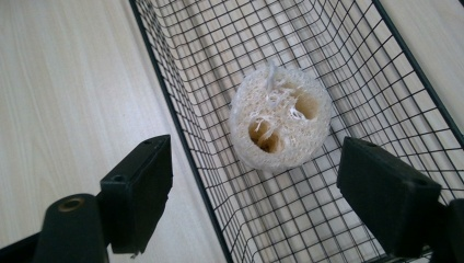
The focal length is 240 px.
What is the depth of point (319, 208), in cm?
20.4
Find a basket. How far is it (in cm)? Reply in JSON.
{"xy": [286, 220], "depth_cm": 20.6}
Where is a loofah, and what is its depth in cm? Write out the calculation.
Location: (279, 119)
Endpoints: (271, 171), (287, 71)
Size in the image = √((287 - 271)² + (171 - 71)²) = 101 px
Actual size ≈ 6.0 cm
Distance = focal length · actual size / size in the image = 240 · 6.0 / 101 = 14.3 cm
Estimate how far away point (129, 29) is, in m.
0.255
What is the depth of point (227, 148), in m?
0.222
